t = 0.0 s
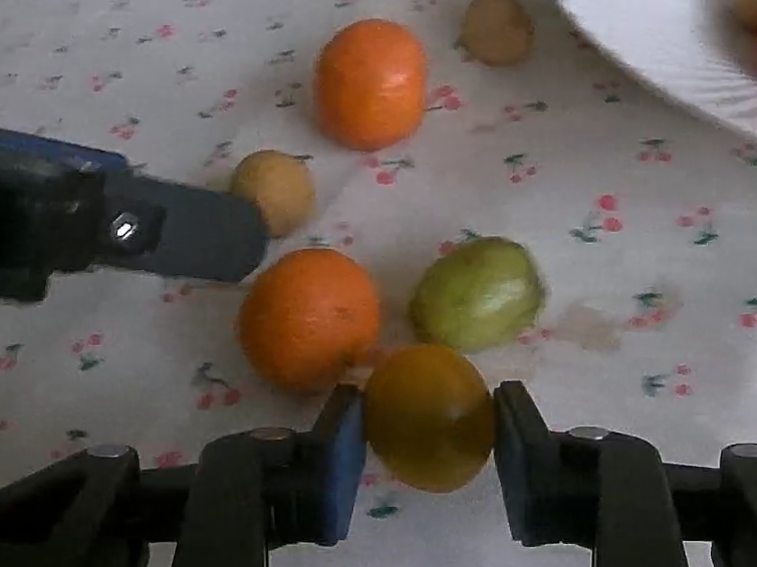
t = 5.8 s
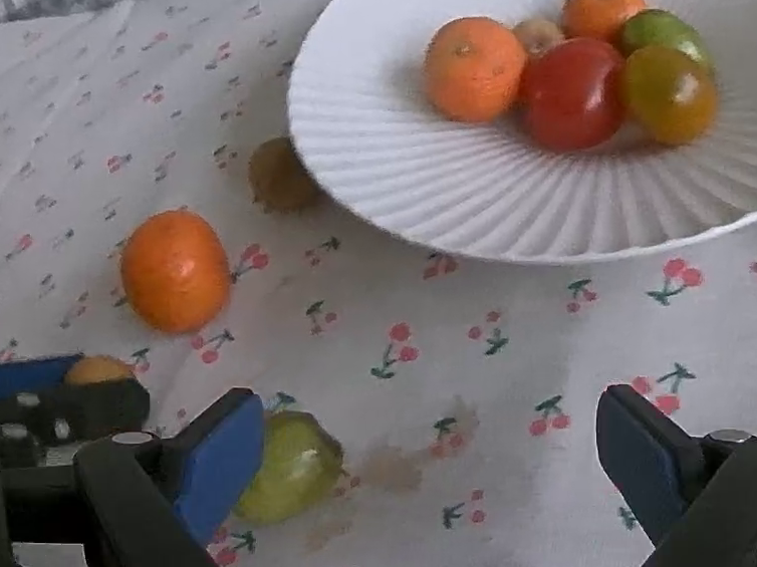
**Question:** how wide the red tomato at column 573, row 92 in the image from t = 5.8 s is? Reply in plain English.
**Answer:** Approximately 3.4 centimetres.

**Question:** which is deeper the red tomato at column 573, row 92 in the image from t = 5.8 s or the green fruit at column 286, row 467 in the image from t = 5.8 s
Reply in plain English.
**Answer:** The more distant is the red tomato.

